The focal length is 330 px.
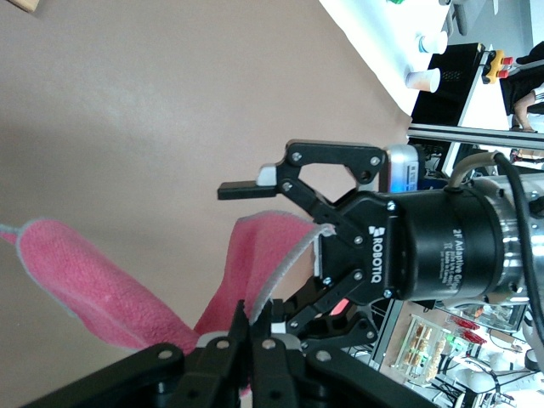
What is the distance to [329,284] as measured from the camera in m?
0.225

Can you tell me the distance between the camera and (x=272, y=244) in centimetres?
16.7

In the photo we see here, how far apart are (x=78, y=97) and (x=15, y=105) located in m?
0.073

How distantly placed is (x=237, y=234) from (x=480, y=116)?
87.05 inches

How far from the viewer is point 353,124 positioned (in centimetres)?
95.2

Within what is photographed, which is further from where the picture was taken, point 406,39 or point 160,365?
point 406,39

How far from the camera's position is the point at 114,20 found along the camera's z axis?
46.0 centimetres

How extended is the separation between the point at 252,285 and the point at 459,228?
0.142 metres

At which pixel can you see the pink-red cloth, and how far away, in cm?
(89, 285), 16.6 cm

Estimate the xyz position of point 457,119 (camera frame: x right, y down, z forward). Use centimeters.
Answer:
(97.9, -47.2, 174.9)

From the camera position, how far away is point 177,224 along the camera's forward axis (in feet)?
2.008

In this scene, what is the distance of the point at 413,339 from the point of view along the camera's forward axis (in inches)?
69.27

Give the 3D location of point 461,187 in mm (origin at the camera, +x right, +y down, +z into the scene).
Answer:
(130, -14, 228)

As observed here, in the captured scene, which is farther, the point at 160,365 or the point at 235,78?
the point at 235,78

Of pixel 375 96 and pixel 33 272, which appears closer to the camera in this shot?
pixel 33 272

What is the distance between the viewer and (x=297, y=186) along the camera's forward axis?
0.217 metres

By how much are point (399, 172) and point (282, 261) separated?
145mm

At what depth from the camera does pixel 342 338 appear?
233 mm
